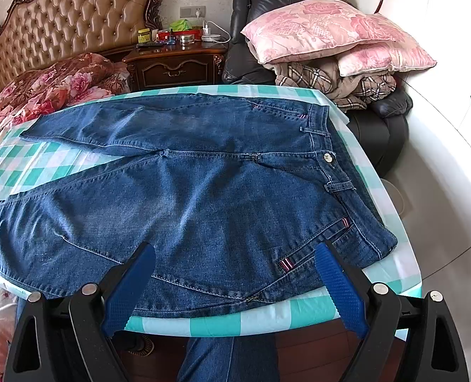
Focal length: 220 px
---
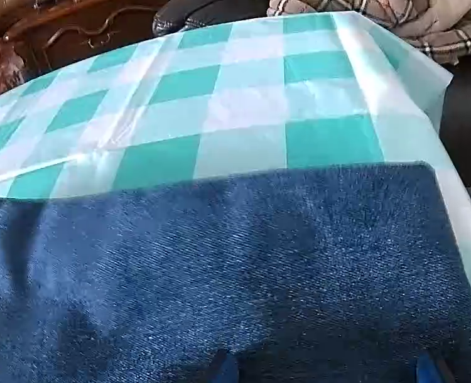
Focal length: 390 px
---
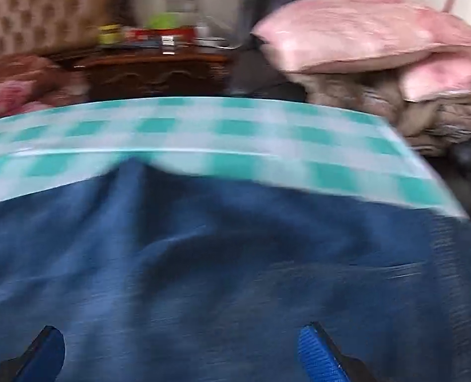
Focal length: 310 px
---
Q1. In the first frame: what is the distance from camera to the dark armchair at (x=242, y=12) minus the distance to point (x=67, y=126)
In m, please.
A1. 0.476

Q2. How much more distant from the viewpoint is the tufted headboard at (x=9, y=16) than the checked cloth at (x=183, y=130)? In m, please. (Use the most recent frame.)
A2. 0.677

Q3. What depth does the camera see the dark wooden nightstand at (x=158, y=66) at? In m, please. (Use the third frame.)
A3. 1.041

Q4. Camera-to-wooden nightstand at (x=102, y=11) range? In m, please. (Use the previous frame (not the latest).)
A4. 0.951

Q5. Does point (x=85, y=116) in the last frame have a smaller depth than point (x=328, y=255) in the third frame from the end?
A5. No.

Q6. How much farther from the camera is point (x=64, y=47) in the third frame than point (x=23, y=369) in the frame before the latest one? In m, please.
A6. 1.116

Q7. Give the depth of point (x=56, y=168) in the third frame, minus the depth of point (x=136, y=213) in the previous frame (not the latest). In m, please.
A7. 0.177

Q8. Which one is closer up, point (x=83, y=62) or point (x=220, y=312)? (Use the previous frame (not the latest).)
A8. point (x=220, y=312)

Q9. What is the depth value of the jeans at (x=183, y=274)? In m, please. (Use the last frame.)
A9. 0.188

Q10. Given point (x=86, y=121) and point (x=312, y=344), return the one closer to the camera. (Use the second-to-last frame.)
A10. point (x=312, y=344)

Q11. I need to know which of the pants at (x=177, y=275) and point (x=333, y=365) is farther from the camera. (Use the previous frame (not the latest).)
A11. pants at (x=177, y=275)

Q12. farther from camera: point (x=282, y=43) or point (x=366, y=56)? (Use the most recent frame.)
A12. point (x=282, y=43)

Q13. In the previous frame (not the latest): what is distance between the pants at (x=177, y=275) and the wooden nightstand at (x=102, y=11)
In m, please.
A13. 1.044

